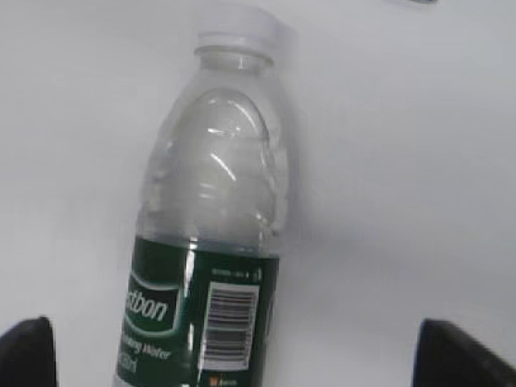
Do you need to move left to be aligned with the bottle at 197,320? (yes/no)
yes
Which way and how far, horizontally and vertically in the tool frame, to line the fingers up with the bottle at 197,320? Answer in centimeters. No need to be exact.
left 1 centimetre, down 5 centimetres
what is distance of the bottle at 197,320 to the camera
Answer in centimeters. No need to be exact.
approximately 22 centimetres
